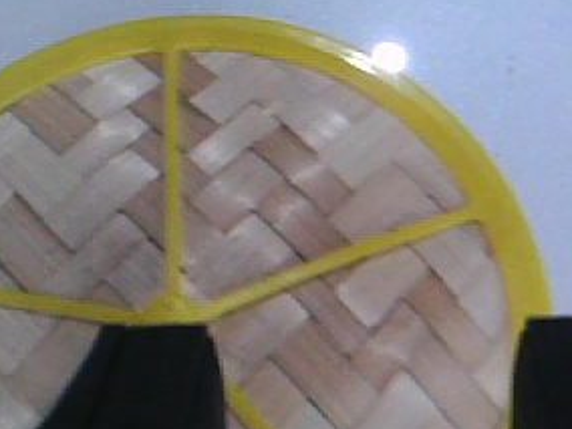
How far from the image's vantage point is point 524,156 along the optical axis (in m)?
0.455

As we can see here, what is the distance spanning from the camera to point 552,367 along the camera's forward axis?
106mm

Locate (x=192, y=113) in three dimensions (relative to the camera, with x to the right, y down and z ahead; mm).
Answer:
(-29, -31, 307)

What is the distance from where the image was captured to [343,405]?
27.4 centimetres

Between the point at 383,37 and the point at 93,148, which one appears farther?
the point at 383,37

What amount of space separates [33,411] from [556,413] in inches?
8.11

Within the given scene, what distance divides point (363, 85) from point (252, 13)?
0.182 metres

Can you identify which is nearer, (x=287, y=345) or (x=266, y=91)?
(x=287, y=345)

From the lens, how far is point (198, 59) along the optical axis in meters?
0.317

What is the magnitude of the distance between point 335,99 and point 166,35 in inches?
2.33

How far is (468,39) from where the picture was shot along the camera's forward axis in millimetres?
474

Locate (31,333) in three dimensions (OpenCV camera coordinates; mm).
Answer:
(-70, 32, 284)

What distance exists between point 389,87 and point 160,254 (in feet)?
0.296

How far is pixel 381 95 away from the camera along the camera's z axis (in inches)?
12.30

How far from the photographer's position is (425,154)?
0.304 meters

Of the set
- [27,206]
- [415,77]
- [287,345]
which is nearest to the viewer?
[287,345]

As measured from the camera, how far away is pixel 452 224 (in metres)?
0.296

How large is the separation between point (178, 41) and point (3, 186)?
70 mm

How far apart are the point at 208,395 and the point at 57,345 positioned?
18.4 cm

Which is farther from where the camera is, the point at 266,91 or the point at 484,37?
the point at 484,37

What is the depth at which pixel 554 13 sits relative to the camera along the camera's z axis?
477 mm

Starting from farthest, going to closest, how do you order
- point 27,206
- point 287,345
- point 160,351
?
point 27,206, point 287,345, point 160,351

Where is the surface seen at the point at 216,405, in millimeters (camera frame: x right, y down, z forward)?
(-7, 20, 110)
